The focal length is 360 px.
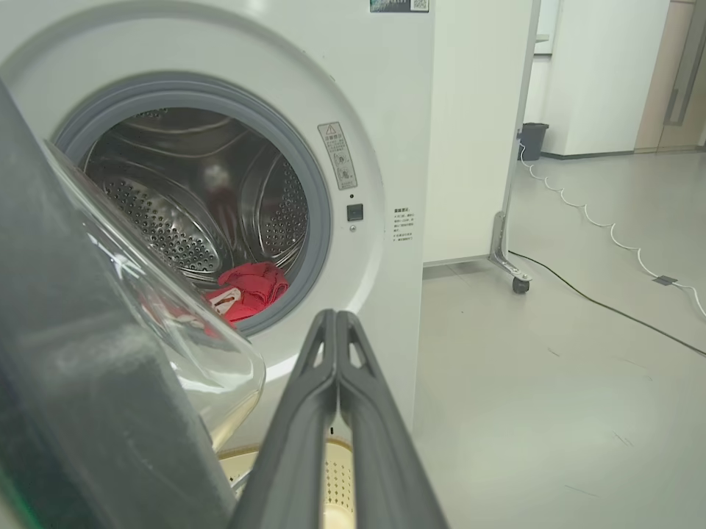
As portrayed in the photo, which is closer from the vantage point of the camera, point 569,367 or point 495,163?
point 569,367

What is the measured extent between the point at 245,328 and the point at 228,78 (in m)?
0.305

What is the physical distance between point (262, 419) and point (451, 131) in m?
0.947

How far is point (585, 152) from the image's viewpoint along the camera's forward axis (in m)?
3.101

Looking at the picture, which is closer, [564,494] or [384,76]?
[384,76]

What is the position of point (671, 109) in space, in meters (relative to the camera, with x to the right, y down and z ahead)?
(2.555, -1.248, 2.968)

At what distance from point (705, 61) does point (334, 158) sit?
12.837 ft

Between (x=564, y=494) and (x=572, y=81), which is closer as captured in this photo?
(x=564, y=494)

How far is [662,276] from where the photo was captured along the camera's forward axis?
1314 millimetres

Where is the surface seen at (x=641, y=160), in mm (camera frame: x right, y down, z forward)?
(2534, -914, 3258)

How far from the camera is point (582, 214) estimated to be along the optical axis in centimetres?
195.7

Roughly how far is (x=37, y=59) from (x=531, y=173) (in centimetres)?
314.1

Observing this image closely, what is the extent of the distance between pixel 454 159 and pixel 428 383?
68.4 cm

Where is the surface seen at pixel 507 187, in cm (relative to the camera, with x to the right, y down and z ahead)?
(51.3, -25.3, 123.2)

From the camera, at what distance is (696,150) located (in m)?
3.394

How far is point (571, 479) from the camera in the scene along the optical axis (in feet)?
2.012

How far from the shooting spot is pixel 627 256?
1474 millimetres

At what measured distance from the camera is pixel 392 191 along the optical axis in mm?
454

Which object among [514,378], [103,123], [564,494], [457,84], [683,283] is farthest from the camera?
[683,283]

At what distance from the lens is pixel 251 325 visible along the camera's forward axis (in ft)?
1.603

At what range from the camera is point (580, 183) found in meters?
2.549

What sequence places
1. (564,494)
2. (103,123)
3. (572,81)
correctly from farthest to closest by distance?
(572,81) → (564,494) → (103,123)

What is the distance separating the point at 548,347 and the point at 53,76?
43.52 inches
